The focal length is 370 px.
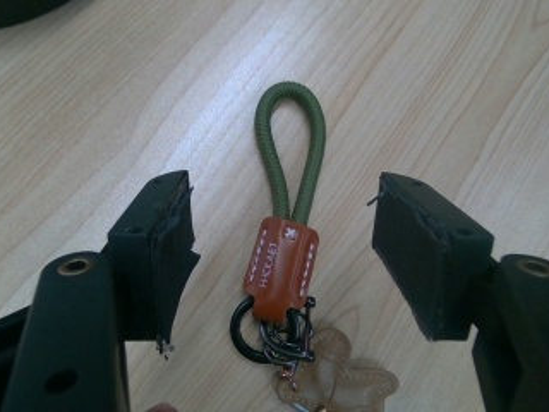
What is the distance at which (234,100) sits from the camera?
0.171 metres

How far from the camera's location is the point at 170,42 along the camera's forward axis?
17.0 centimetres

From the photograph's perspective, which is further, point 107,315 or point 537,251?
point 537,251

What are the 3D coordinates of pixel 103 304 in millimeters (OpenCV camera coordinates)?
(-29, 17, 63)

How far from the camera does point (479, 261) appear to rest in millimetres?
78

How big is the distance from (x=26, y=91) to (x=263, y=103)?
0.339ft

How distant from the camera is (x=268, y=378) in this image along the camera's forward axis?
0.498 feet

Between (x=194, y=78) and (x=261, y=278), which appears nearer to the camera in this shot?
(x=261, y=278)

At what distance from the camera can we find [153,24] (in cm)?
17.0

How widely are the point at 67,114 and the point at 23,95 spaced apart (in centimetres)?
2.1

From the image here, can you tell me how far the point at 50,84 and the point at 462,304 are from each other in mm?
175

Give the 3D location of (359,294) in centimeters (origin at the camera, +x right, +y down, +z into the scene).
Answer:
(3.7, 3.8, 16.3)

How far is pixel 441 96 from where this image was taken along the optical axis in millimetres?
188

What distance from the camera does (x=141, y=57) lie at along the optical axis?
16.7cm

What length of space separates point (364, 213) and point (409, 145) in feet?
0.136

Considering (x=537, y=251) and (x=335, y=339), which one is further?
(x=537, y=251)

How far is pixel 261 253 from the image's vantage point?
151mm
